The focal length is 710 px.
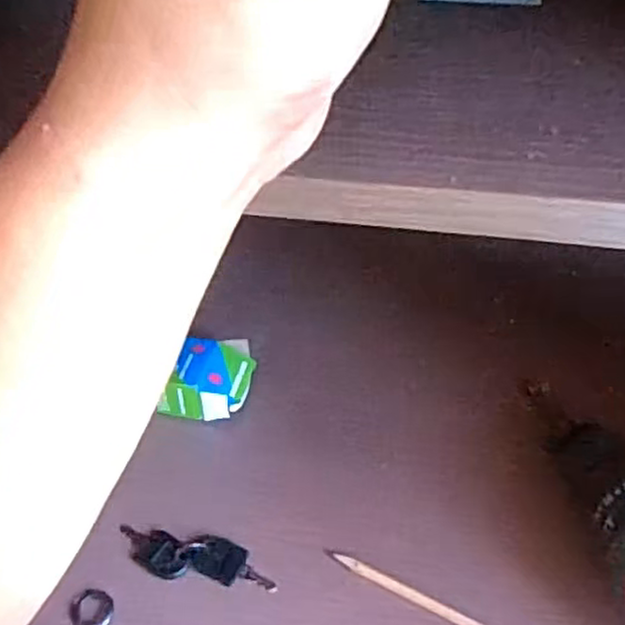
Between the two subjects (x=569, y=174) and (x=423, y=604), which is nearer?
(x=569, y=174)

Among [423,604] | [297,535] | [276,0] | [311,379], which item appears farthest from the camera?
[311,379]

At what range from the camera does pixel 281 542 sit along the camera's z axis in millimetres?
424

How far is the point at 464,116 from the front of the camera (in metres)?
0.277

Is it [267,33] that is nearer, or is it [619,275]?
[267,33]

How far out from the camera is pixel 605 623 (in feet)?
1.278

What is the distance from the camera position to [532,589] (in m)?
0.414

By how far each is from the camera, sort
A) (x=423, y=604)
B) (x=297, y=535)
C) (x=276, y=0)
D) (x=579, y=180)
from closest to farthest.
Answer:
(x=276, y=0) → (x=579, y=180) → (x=423, y=604) → (x=297, y=535)

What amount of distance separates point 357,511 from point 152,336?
27.7 centimetres

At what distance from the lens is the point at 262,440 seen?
48.0cm

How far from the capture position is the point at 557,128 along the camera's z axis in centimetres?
26.8

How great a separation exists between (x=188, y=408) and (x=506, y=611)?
0.238 metres

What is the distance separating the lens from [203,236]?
18.4 centimetres

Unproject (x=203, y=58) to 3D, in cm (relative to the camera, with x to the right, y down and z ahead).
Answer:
(-2.1, -4.9, 13.9)

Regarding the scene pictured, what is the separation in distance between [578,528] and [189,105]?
381 mm

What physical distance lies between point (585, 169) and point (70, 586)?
34.7 centimetres

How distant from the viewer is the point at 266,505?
44.9cm

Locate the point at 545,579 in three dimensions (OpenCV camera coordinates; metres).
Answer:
(0.136, 0.158, 0.417)

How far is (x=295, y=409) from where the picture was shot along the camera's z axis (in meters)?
0.489

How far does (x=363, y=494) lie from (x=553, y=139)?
0.270 m

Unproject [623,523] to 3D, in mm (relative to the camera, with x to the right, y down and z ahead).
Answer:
(168, 116, 388)

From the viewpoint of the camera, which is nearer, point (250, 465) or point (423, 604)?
point (423, 604)

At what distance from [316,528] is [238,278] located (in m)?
0.184
